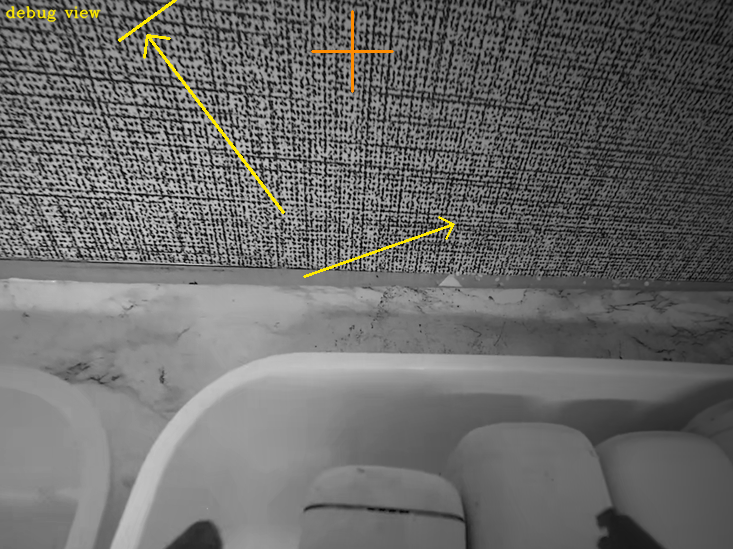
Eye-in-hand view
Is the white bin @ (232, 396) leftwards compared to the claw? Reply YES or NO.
YES.
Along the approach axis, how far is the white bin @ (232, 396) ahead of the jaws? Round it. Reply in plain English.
6 centimetres more.
